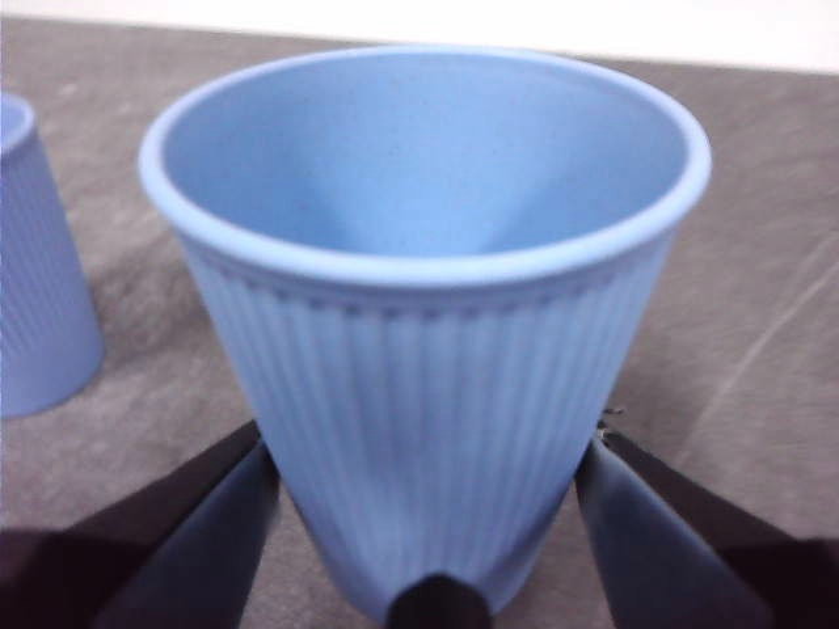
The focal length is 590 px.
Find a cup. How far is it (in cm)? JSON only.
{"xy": [424, 229], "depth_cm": 12.3}
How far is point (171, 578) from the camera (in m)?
0.082
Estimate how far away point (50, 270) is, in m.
0.214
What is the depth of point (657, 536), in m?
0.093
